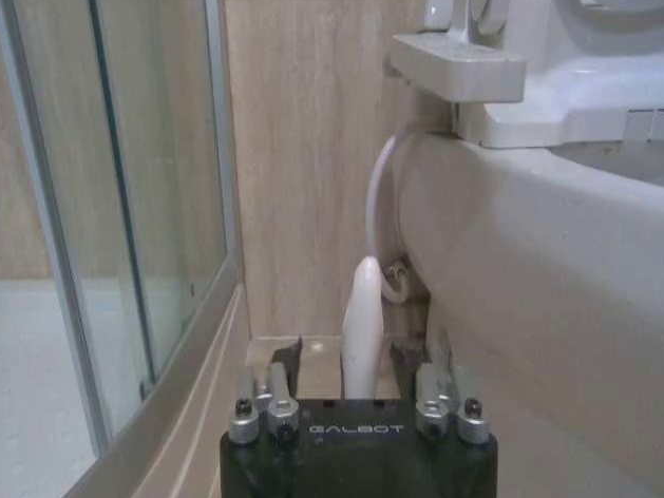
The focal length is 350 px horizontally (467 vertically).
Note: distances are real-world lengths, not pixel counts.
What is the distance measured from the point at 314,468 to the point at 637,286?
0.865ft

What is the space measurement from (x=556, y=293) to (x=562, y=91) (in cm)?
22.4

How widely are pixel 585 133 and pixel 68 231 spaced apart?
581 mm

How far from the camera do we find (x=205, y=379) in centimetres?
60.4

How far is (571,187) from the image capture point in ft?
0.94

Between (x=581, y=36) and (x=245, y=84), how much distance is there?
0.60 metres

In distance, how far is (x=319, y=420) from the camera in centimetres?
12.4

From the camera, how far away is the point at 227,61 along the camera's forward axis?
73.8 cm

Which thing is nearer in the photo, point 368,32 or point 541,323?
point 541,323

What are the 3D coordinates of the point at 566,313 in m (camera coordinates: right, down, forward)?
(0.207, 0.043, 0.298)

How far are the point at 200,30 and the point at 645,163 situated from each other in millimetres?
748

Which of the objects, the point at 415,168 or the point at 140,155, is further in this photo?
the point at 415,168

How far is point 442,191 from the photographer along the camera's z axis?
18.99 inches

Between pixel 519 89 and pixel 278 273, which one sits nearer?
pixel 519 89

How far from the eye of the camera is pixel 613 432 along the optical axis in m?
0.28

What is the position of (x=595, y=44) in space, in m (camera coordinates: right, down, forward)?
(0.331, -0.192, 0.423)

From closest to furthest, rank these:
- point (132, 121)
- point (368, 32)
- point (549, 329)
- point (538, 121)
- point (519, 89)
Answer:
point (519, 89)
point (549, 329)
point (538, 121)
point (132, 121)
point (368, 32)

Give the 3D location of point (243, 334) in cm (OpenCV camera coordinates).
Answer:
(-20.6, 14.9, 79.0)

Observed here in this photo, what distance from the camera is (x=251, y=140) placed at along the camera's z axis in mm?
764

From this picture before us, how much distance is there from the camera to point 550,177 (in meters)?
0.31

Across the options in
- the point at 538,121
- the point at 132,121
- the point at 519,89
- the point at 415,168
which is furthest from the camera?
the point at 415,168

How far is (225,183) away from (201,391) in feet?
1.15

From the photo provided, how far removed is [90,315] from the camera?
367mm
